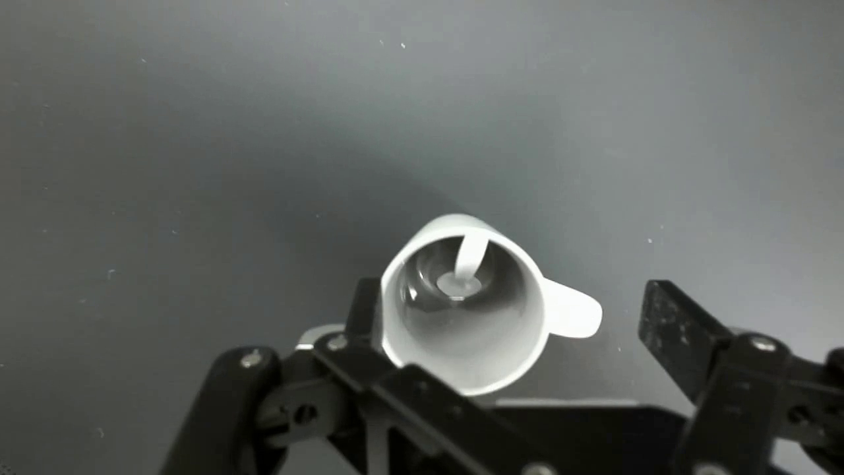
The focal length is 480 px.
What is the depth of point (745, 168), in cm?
33.7
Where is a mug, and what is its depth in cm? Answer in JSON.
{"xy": [473, 307], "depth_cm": 34.4}
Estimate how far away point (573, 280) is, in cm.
35.7
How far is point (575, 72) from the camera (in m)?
0.332
